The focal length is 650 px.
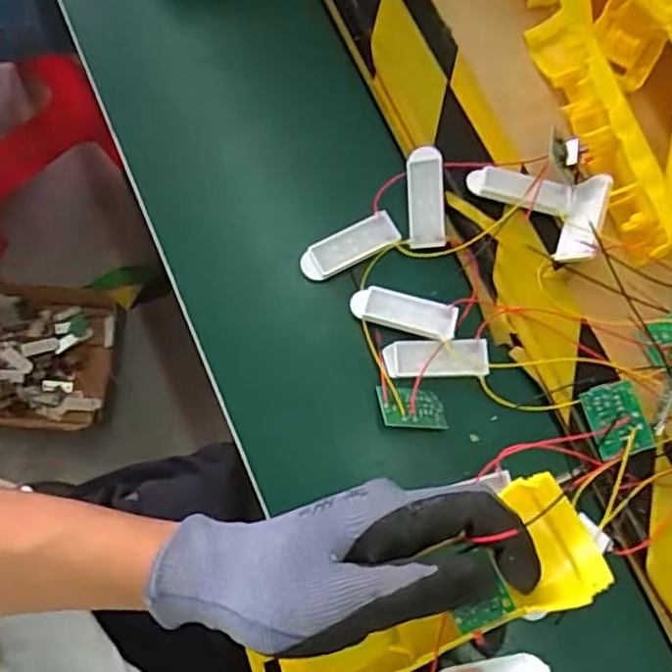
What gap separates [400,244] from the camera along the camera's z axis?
0.373 metres

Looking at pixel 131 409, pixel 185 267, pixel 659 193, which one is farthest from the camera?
pixel 131 409

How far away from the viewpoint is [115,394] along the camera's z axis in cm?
108.5

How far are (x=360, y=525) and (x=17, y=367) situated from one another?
3.142ft

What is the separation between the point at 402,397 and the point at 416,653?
12.3cm

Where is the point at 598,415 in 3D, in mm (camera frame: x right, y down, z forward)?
(132, 40, 329)

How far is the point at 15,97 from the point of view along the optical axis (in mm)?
1212

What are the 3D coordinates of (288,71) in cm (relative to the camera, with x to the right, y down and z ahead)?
(-3.1, -17.3, 42.5)

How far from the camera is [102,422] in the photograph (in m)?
1.079

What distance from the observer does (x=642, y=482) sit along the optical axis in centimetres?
32.4

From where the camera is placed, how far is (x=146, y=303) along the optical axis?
1.148 m

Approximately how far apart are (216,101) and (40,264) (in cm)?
90.6

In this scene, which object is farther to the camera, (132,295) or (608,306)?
(132,295)

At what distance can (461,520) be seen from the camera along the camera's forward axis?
263mm

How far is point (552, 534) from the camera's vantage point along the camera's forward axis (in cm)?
27.7

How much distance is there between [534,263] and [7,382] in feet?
3.172

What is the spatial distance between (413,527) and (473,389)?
11.1 centimetres

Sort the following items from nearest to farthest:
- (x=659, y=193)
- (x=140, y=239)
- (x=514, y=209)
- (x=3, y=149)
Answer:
(x=659, y=193) < (x=514, y=209) < (x=3, y=149) < (x=140, y=239)

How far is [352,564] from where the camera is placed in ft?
0.863

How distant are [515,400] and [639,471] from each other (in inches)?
2.70

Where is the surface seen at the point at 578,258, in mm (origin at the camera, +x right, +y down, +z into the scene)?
(127, -41, 341)

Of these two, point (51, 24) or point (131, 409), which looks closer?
point (51, 24)

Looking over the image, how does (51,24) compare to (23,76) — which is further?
(23,76)
